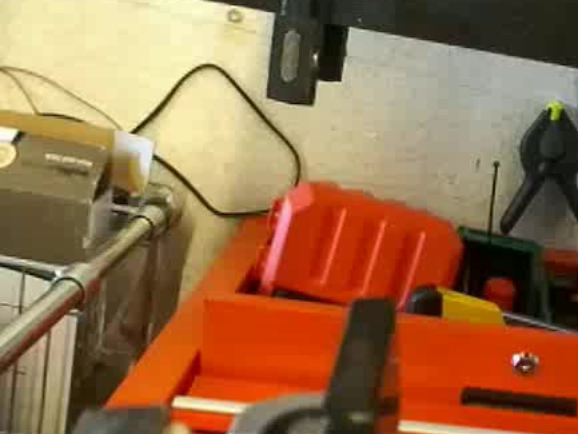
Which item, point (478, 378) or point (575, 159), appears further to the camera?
point (575, 159)

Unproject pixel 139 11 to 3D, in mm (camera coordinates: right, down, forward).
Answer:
(-176, -252, 1269)

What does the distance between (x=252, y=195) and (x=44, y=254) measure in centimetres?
29.0

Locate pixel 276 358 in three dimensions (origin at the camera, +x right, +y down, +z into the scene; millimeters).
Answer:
(-8, 118, 837)

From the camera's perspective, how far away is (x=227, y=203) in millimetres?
1303

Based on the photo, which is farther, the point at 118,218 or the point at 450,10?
the point at 118,218

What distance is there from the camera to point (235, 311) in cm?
84.0

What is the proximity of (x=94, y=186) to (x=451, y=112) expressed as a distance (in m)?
0.438

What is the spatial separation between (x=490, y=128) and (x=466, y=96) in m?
0.051

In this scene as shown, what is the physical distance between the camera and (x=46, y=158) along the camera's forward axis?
3.677 ft

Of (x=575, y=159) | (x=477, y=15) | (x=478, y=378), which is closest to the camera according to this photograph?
(x=477, y=15)

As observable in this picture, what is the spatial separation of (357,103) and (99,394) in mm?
462

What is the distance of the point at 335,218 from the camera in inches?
40.52

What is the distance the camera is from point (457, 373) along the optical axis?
816mm

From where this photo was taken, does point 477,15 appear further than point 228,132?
No

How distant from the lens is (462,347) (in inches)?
32.02

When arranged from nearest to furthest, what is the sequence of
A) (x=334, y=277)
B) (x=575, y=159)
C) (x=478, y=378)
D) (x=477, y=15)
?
(x=477, y=15), (x=478, y=378), (x=334, y=277), (x=575, y=159)

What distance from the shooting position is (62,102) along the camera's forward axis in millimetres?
1310

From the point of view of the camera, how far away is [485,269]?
1.143 metres

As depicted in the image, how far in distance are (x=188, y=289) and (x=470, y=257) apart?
389 millimetres

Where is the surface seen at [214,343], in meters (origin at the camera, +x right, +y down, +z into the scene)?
(-0.059, 0.106, 0.844)

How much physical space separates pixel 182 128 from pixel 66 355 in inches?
15.59

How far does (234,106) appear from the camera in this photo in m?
1.274
